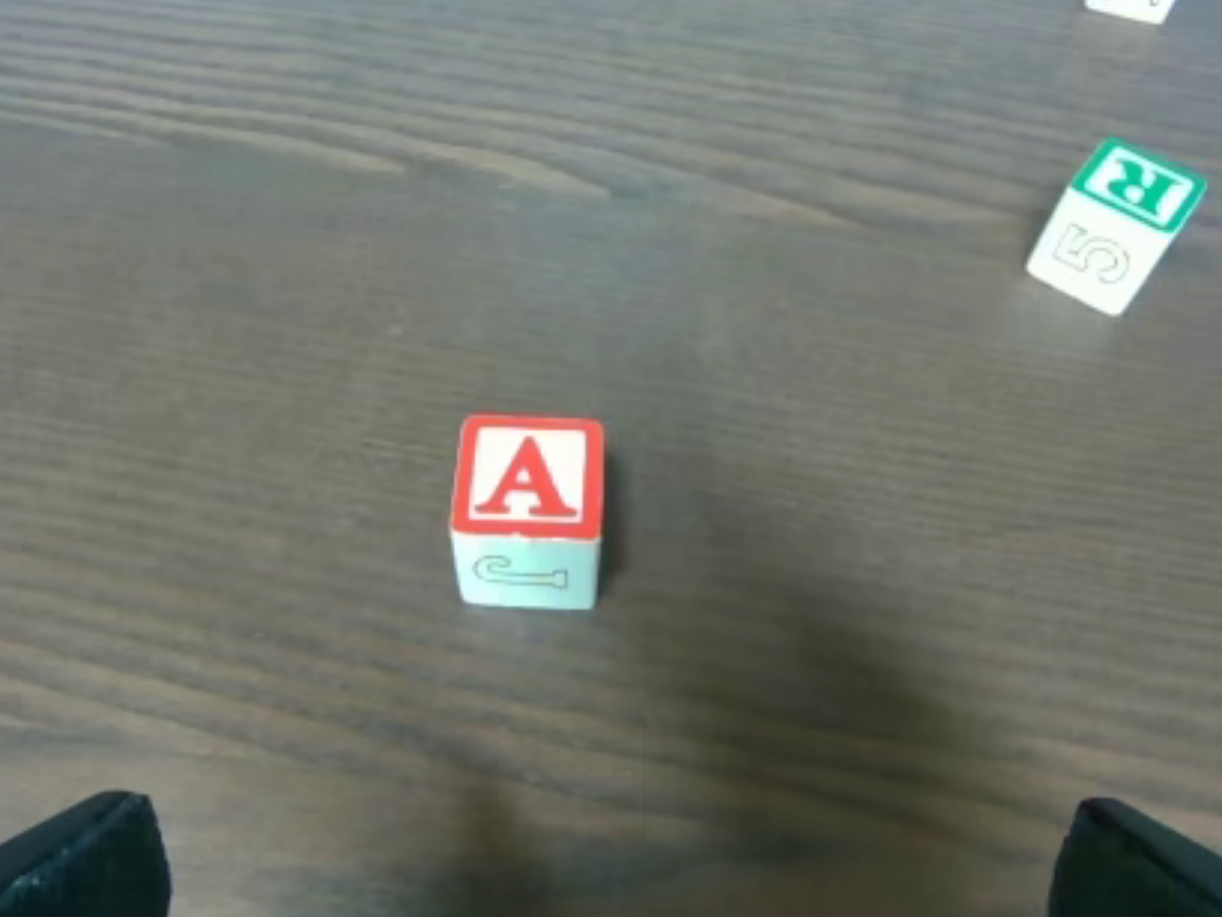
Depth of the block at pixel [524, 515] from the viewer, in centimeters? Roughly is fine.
19
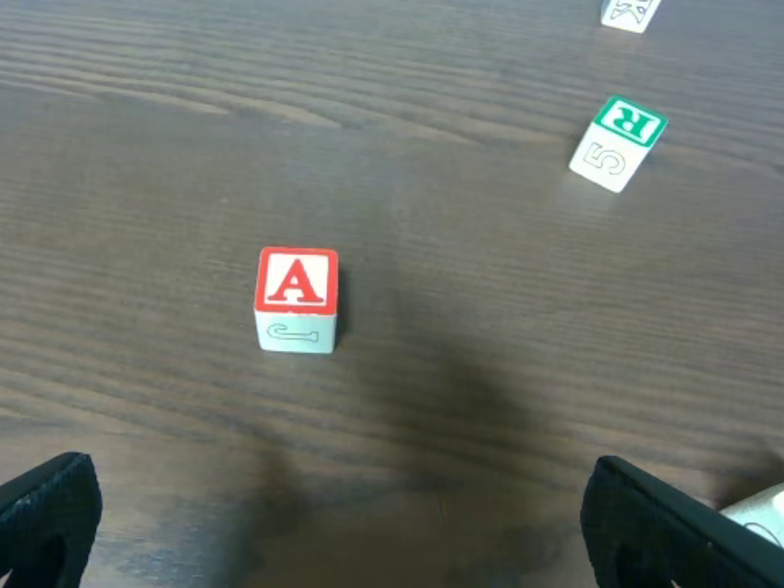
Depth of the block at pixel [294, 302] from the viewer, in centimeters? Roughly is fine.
19
